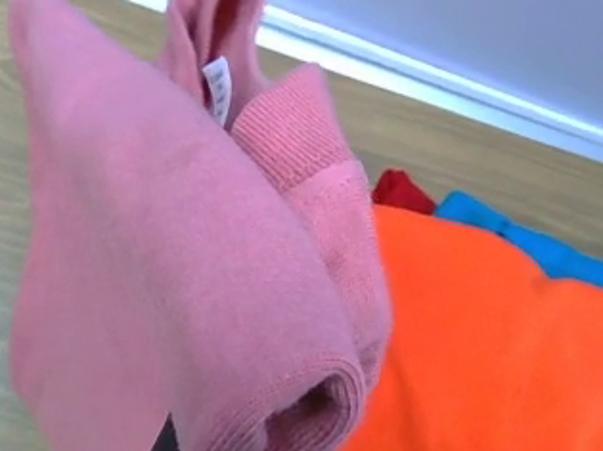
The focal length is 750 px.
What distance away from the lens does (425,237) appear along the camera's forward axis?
0.357 meters

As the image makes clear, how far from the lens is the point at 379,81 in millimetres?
501

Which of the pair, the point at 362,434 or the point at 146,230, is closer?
the point at 146,230

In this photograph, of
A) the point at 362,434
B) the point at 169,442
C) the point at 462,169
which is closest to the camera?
the point at 169,442

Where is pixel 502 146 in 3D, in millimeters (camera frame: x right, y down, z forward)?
(133, -51, 513)

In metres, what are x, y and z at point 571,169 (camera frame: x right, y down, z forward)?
(0.182, -0.037, 0.524)

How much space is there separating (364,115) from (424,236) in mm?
155

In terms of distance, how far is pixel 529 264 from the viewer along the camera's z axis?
14.51 inches

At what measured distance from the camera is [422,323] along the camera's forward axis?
33.9 centimetres

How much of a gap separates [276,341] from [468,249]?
0.285 meters

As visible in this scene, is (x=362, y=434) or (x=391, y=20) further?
(x=391, y=20)

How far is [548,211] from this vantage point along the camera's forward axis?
51.1 cm

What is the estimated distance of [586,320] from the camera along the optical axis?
36.4 cm

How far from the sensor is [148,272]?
10.7 cm

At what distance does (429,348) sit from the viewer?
33.6 centimetres

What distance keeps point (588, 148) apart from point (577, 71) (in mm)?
67

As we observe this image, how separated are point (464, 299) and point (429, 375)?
4.1 cm

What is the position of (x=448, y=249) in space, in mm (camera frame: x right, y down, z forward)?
(69, 12, 357)

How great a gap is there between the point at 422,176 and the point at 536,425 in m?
0.200

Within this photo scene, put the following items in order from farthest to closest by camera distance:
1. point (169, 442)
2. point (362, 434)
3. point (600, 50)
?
point (600, 50)
point (362, 434)
point (169, 442)

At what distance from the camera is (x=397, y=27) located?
49.0cm

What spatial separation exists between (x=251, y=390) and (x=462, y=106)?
45.4cm

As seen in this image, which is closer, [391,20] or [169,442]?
[169,442]
